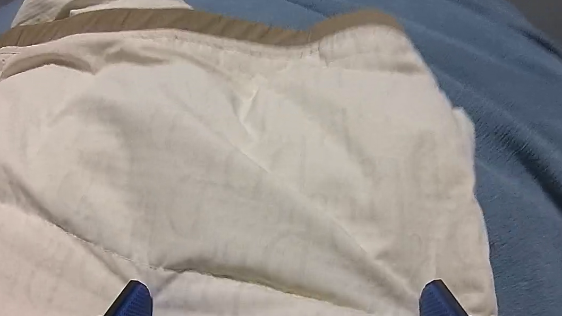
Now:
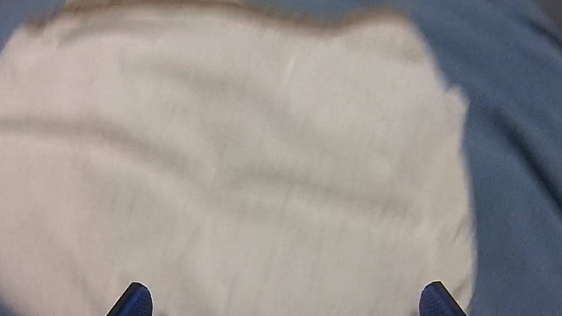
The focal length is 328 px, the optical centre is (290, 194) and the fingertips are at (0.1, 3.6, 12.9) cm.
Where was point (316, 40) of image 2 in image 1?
[286, 56]
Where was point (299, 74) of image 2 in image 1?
[269, 91]
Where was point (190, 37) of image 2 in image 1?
[135, 59]
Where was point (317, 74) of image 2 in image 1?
[289, 95]
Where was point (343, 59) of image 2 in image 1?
[321, 74]
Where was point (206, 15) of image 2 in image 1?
[156, 35]
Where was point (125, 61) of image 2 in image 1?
[71, 87]
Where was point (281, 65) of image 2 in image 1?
[247, 82]
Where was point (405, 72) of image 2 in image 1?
[395, 85]
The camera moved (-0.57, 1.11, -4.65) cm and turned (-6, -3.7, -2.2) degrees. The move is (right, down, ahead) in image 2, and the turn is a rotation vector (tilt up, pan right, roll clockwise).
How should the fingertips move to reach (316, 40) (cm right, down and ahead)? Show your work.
In image 1: (286, 56)
Lens distortion: too large to triangulate
Estimated depth ≈ 22.2 cm
Right of the camera ≈ 1.9 cm
Down from the camera ≈ -11.3 cm
Offset = (right, down, depth) - fingertips = (1.9, -11.3, 22.2) - (0.1, 3.6, 12.9) = (1.8, -14.9, 9.3) cm
Would closing now pinch that exact spot? no
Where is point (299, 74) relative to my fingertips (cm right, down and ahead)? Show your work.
In image 1: (269, 91)
Lens distortion: too large to triangulate
Estimated depth ≈ 21.0 cm
Right of the camera ≈ 0.6 cm
Down from the camera ≈ -8.1 cm
Offset = (right, down, depth) - fingertips = (0.6, -8.1, 21.0) - (0.1, 3.6, 12.9) = (0.5, -11.7, 8.1) cm
Would closing now pinch that exact spot? no
